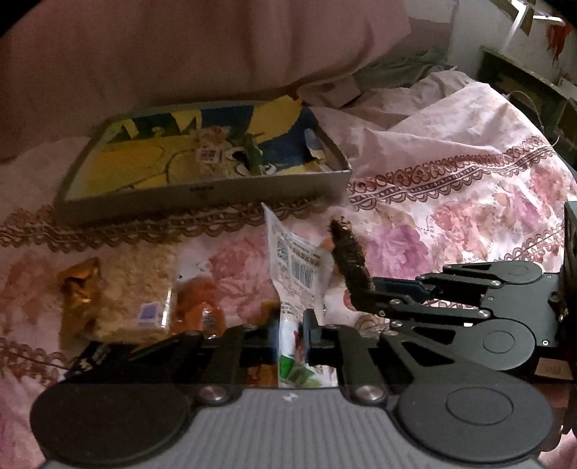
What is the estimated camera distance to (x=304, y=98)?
19.41 inches

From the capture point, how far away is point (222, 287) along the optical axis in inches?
9.48

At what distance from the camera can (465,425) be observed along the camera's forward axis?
1.58 inches

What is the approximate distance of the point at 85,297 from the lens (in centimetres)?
20.1

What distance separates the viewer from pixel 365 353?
0.08 m

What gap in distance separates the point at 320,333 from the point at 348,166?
0.796 feet

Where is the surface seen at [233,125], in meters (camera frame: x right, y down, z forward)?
(-0.101, -0.218, 0.422)

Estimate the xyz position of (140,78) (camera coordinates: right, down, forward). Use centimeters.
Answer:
(-32.1, -36.5, 41.3)

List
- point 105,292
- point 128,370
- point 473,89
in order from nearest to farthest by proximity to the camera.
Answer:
point 128,370, point 105,292, point 473,89

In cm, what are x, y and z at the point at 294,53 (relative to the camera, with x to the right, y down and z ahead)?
(0.5, -37.6, 41.1)

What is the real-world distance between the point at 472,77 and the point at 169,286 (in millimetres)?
1155

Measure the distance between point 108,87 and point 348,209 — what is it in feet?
1.86

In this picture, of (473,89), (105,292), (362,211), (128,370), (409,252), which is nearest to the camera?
(128,370)

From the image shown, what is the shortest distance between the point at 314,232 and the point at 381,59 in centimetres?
60.6

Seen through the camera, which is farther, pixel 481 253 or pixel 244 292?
pixel 481 253

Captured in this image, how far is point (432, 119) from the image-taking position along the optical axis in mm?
401

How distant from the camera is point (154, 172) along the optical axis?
0.31 metres

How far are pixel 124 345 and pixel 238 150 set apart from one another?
0.969 feet

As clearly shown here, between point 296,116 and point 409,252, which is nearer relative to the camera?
point 409,252

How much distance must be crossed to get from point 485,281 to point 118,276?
29.4 cm

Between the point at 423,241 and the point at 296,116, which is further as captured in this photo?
the point at 296,116

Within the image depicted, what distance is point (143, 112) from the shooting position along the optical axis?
0.38 meters

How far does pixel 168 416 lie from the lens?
0.05m
